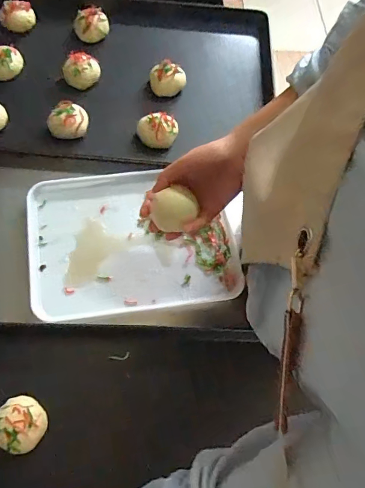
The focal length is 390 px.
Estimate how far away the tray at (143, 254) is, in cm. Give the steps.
Opposite edges: (27, 246), (238, 246)
Physical size ≈ 33.4 cm
Size in the image = 238 - 27 = 211 px
Distance from the camera = focal length · physical size / size in the image = 390 · 33.4 / 211 = 61.7 cm
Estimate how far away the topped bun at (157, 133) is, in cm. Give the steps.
Opposite edges: (136, 130), (179, 130)
Physical size ≈ 7.5 cm
Size in the image = 179 - 136 = 43 px
Distance from the camera = focal length · physical size / size in the image = 390 · 7.5 / 43 = 68.0 cm
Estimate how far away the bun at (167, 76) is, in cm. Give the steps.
Opposite edges: (167, 59), (167, 97)
Physical size ≈ 7.2 cm
Size in the image = 97 - 59 = 38 px
Distance from the camera = focal length · physical size / size in the image = 390 · 7.2 / 38 = 73.9 cm
